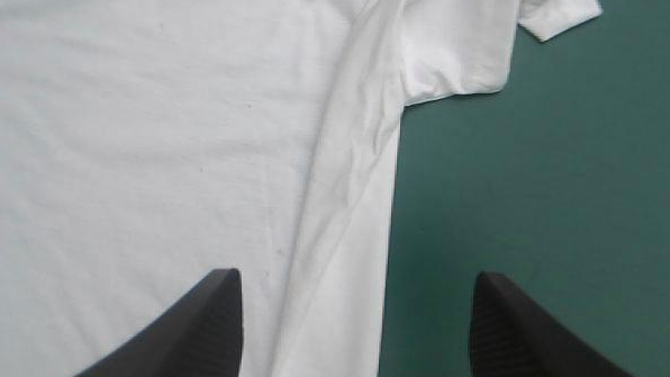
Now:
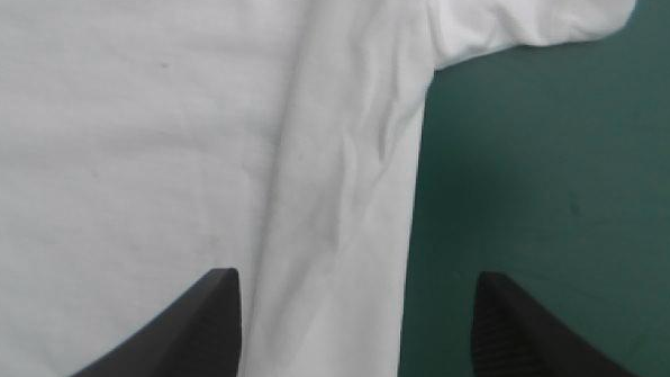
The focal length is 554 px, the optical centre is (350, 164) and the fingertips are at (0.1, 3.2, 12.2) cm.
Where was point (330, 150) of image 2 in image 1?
[345, 149]
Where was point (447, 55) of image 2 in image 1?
[411, 96]
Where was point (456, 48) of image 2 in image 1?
[416, 93]
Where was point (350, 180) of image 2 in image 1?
[356, 166]
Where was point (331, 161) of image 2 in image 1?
[345, 156]
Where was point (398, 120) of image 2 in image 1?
[384, 131]
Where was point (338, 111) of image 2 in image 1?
[350, 127]
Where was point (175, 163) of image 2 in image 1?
[251, 163]
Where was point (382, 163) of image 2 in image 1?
[375, 156]
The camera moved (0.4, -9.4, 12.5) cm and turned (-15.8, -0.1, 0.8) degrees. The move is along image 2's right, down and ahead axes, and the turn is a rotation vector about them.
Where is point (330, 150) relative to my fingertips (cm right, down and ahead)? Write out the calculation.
Same point in image 1: (345, 149)
Lens distortion: small
Corrected for the turn = (345, 149) rotated by (15.8, 0.1, -0.8) degrees = (344, -9)
Shift in y = -9 - 150 = -159 px
Pixels from centre = -9 - 164 = -173 px
Depth = (focal length * move down - pixels from centre * move ahead) / shift = (554 * (-9.4) - (-173) * 12.5) / (-159) = (-5207.6 - (-2162.5)) / (-159) = -3045.1 / (-159) = 19.2 cm
Right of the camera = (x - centre x) * depth / focal length = (330 - 350) * 19.2 / 554 = -0.7 cm
Down from the camera = (y - centre y) * depth / focal length = (150 - 164) * 19.2 / 554 = -0.5 cm
From the fingertips = (right, down, depth) - fingertips = (-0.7, -0.5, 19.2) - (0.1, 3.2, 12.2) = (-0.8, -3.7, 7.0) cm
Is that point where the fingertips would close? no
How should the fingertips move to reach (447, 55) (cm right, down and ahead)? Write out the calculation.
Same point in image 1: (411, 96)
Lens distortion: small
Corrected for the turn = (411, 96) rotated by (15.8, 0.1, -0.8) degrees = (415, -70)
Shift in y = -70 - 55 = -125 px
Pixels from centre = -70 - 164 = -234 px
Depth = (focal length * move down - pixels from centre * move ahead) / shift = (554 * (-9.4) - (-234) * 12.5) / (-125) = (-5207.6 - (-2925)) / (-125) = -2282.6 / (-125) = 18.3 cm
Right of the camera = (x - centre x) * depth / focal length = (447 - 350) * 18.3 / 554 = 3.2 cm
Down from the camera = (y - centre y) * depth / focal length = (55 - 164) * 18.3 / 554 = -3.6 cm
From the fingertips = (right, down, depth) - fingertips = (3.2, -3.6, 18.3) - (0.1, 3.2, 12.2) = (3.1, -6.8, 6.1) cm
Is that point where the fingertips would close? no
